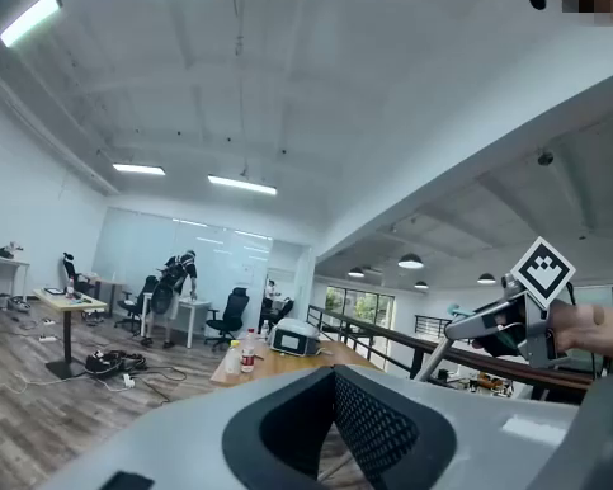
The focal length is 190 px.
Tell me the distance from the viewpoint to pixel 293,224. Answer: 464.5 cm
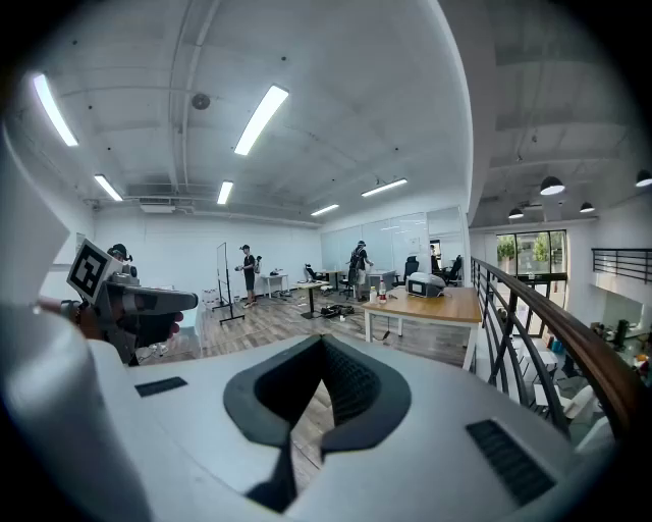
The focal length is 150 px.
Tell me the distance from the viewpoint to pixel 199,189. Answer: 349.9 cm
